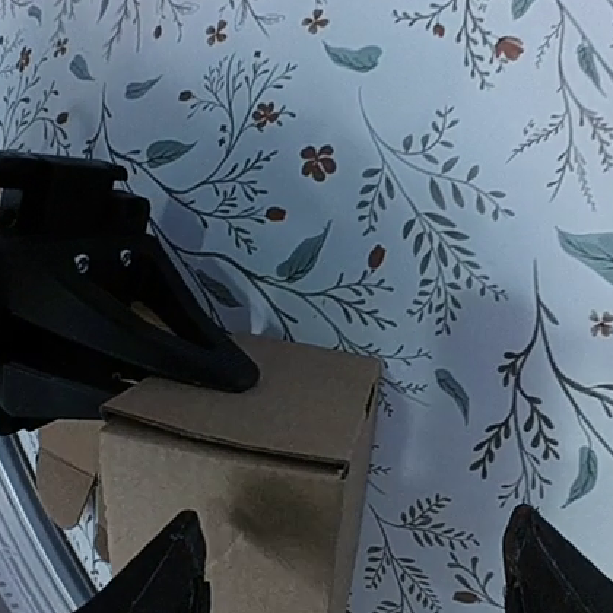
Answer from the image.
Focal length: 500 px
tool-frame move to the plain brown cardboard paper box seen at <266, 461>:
Left 1.9cm, up 0.8cm, forward 1.4cm.
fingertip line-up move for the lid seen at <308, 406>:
Left 1.2cm, up 0.0cm.
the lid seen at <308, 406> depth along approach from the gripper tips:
4.3cm.
